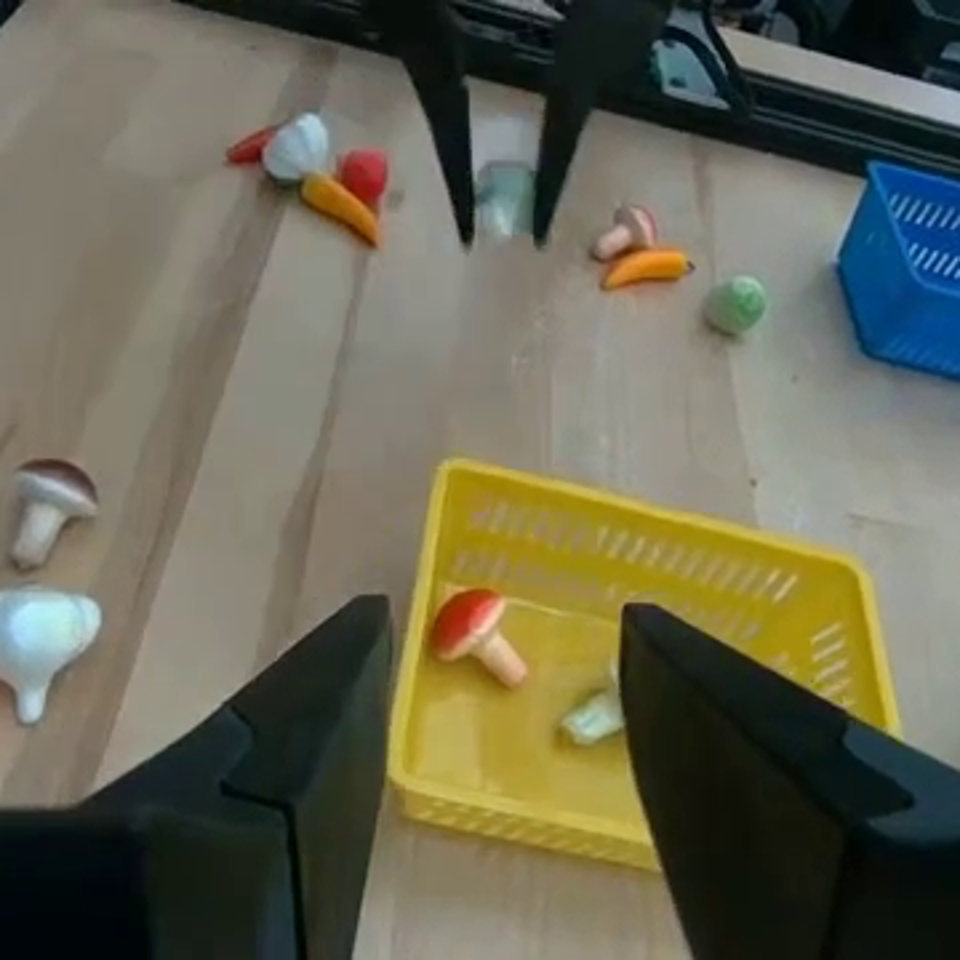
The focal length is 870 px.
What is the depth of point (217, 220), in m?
0.423
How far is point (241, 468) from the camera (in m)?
0.337
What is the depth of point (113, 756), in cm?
26.2
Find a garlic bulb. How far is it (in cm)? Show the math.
Pixel: (300, 148)
Endpoints: (262, 160), (328, 138)
Apparent size = sqrt((328 - 262)^2 + (160 - 138)^2) = 70 px
True size: about 3.5 cm
Distance from the camera = focal length * true size / apparent size = 870 * 3.5 / 70 = 43.5 cm
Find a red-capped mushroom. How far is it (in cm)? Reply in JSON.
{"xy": [465, 628], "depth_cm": 28.5}
